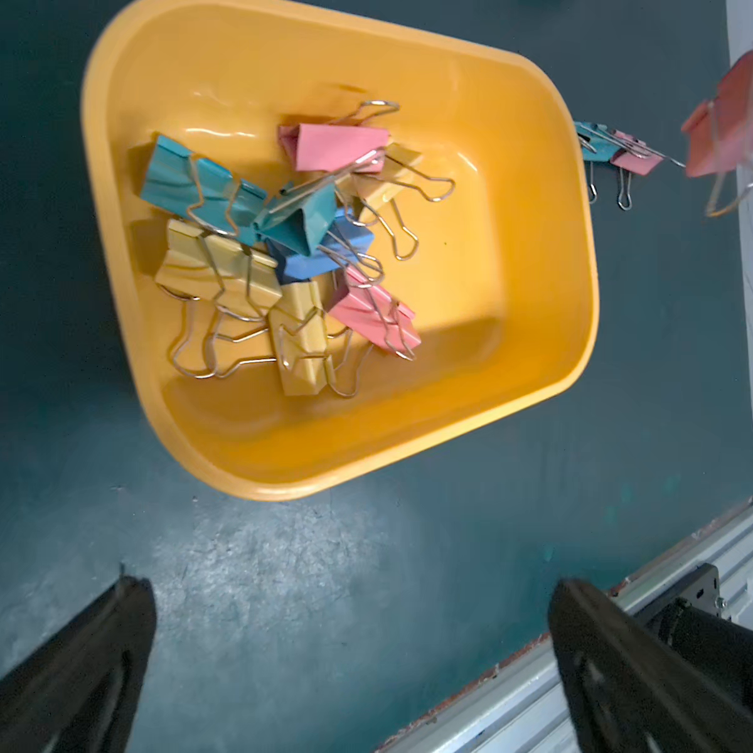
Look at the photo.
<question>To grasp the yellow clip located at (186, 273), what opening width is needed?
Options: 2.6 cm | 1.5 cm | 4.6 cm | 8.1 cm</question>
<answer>2.6 cm</answer>
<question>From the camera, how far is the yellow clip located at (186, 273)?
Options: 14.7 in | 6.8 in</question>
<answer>6.8 in</answer>
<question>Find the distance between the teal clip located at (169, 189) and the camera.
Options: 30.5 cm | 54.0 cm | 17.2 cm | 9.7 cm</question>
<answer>17.2 cm</answer>
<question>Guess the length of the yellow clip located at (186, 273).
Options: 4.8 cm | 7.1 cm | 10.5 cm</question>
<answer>4.8 cm</answer>
